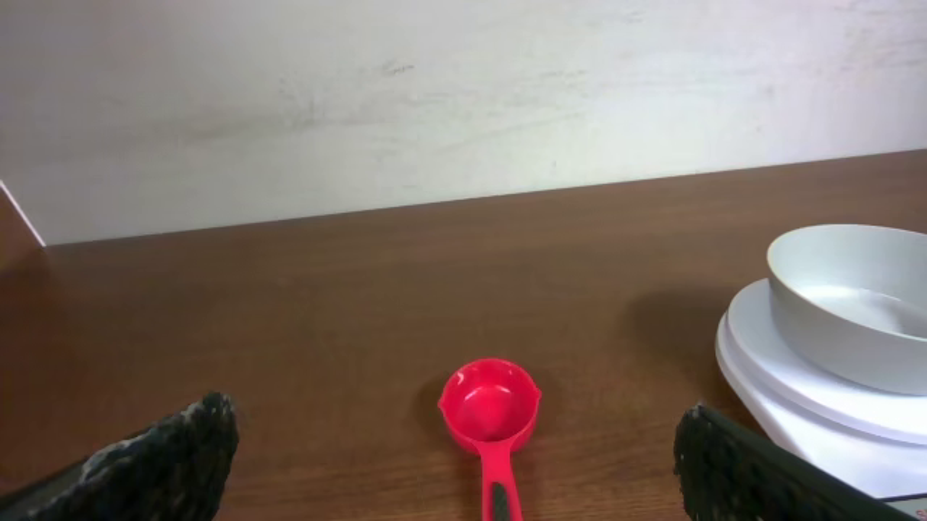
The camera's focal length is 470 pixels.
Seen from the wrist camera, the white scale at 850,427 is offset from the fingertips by 20.3cm to the right.
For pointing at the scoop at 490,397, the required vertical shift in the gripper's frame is down.
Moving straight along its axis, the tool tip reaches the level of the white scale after 11.0cm.
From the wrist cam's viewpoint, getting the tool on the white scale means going down.
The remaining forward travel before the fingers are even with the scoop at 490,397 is 16.4cm.
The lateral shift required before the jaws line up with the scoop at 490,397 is 1.7cm to the right.
